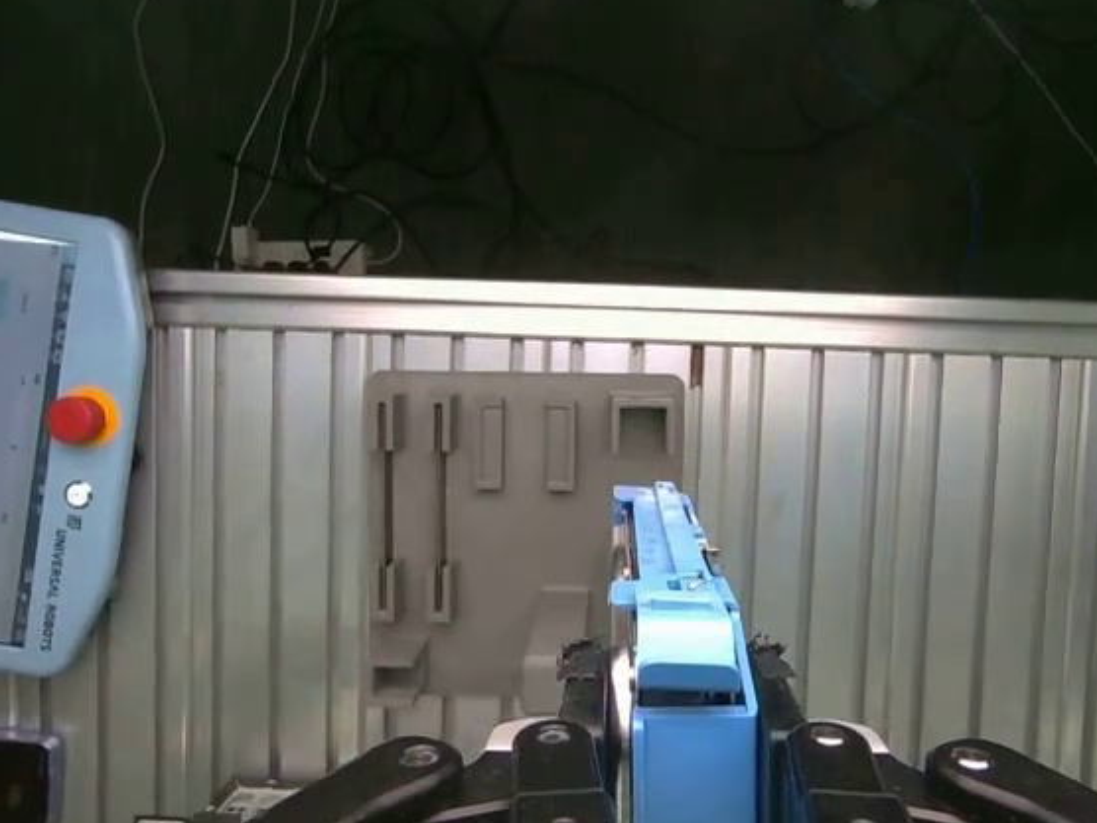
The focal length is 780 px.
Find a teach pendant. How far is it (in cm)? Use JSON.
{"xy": [46, 450], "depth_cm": 48.8}
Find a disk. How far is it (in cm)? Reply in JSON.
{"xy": [667, 589], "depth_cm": 16.3}
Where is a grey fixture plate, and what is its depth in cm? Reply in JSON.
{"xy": [521, 547], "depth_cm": 51.6}
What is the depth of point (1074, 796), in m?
0.10
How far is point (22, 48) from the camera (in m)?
1.36
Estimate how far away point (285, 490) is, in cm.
52.4
